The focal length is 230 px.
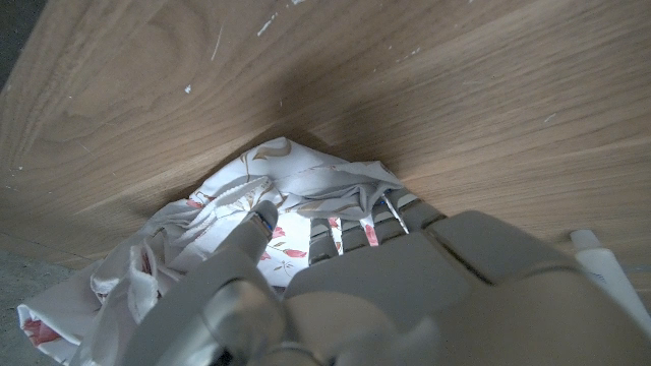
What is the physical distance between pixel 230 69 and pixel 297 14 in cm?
4.3

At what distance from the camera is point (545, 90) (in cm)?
10.6

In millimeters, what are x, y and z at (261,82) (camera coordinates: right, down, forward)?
(-30, -51, 118)

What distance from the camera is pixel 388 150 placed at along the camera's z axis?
14.2 centimetres

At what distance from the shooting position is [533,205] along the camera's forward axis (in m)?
0.17

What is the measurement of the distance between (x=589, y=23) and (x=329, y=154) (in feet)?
0.39

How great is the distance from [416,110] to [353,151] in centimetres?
4.2

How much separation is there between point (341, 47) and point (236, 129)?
0.257 feet

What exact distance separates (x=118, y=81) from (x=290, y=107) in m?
0.10

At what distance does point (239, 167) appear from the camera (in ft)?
0.49

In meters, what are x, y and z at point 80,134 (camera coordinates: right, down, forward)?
(-0.172, -0.036, 0.162)

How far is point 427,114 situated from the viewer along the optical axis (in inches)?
4.75

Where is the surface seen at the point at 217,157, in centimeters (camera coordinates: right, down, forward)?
(-7.4, -2.1, 16.3)

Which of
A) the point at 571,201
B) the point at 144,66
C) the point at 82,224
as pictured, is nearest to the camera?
the point at 144,66

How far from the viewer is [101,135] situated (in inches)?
6.32

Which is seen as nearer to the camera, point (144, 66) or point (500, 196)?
point (144, 66)

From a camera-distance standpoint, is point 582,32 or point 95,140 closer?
point 582,32

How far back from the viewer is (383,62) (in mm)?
104

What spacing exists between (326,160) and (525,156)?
0.388ft

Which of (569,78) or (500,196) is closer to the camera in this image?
(569,78)

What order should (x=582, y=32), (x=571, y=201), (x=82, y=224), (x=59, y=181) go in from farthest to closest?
(x=82, y=224), (x=59, y=181), (x=571, y=201), (x=582, y=32)

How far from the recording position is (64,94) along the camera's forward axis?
0.449 feet

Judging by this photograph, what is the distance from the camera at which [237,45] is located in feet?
0.34
